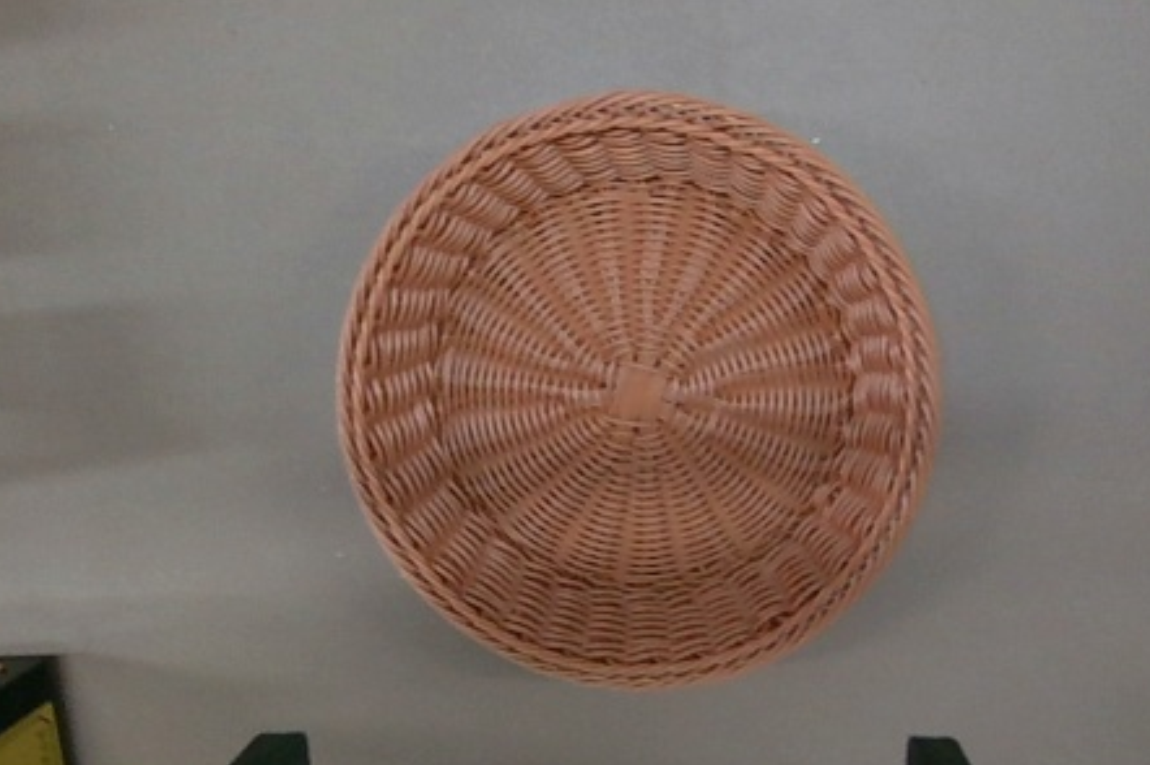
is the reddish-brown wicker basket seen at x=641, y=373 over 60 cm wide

No.

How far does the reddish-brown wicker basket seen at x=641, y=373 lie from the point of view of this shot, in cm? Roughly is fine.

Roughly 53 cm.

